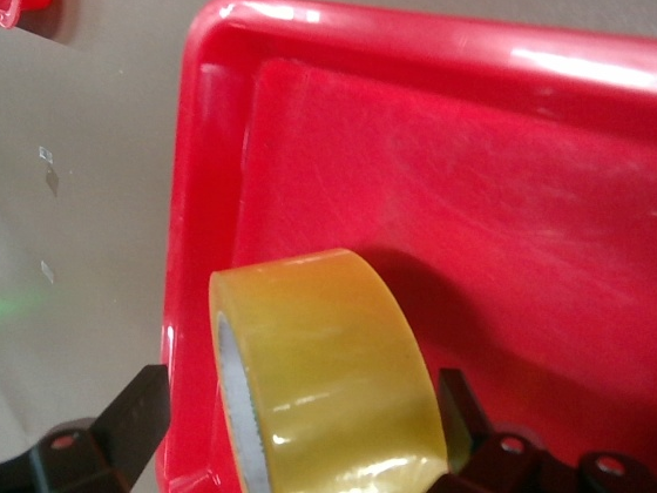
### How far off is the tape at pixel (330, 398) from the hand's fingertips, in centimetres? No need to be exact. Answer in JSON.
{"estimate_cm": 4}

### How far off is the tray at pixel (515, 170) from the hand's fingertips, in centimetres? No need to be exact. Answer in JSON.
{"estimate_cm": 10}

